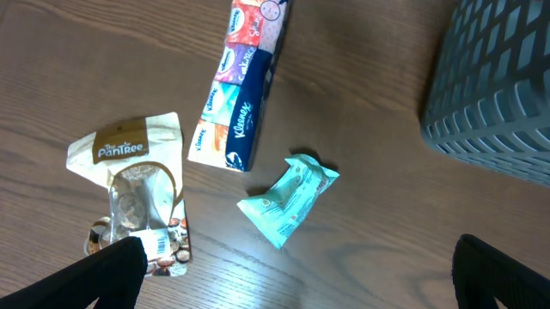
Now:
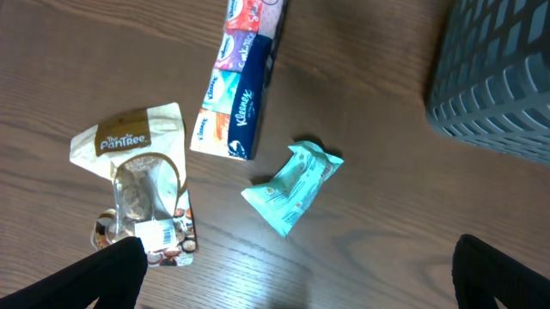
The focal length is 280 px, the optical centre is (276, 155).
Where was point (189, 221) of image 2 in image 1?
[184, 231]
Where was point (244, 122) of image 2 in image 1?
[242, 134]
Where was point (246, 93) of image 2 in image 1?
[245, 105]
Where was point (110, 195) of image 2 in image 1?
[105, 203]
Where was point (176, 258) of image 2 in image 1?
[170, 268]
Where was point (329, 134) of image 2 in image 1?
[326, 147]
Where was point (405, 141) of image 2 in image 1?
[400, 156]
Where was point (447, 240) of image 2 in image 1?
[440, 256]
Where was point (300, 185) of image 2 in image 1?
[296, 198]
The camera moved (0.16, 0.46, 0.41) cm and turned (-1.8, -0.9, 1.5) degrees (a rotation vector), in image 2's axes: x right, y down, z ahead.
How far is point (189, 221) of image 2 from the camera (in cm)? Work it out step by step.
In image 1: (184, 231)
Lens distortion: small
Without the rotation = (184, 231) rotated by (1.8, 0.9, -1.5) degrees = (191, 224)
Disparity in y = 224 − 221 = 3 px, too small to triangulate
Depth ≈ 39.0 cm
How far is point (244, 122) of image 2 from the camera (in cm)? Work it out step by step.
In image 1: (242, 134)
Lens distortion: small
Without the rotation = (242, 134) rotated by (1.8, 0.9, -1.5) degrees = (246, 126)
Disparity in y = 126 − 122 = 4 px, too small to triangulate
Depth ≈ 34.1 cm
